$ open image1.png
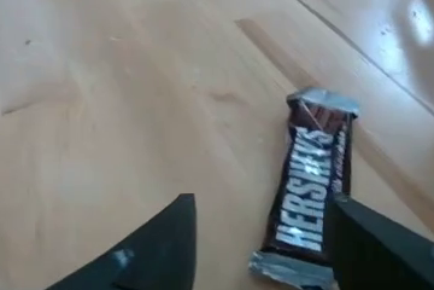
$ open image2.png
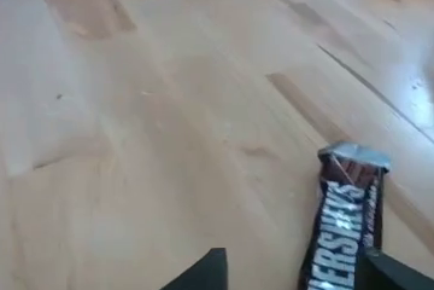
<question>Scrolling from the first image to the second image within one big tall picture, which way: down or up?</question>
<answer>up</answer>
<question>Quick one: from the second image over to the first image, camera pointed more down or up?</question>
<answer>down</answer>
